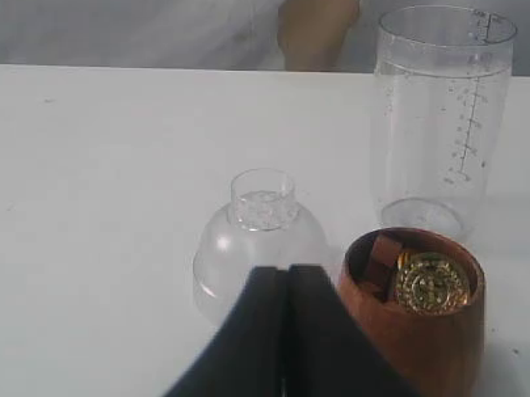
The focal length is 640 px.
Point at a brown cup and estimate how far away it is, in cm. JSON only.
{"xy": [433, 351], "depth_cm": 28.7}
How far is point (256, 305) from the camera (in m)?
0.098
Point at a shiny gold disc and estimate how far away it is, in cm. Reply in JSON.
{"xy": [430, 283], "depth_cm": 30.5}
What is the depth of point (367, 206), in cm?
49.7
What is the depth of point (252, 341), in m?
0.088
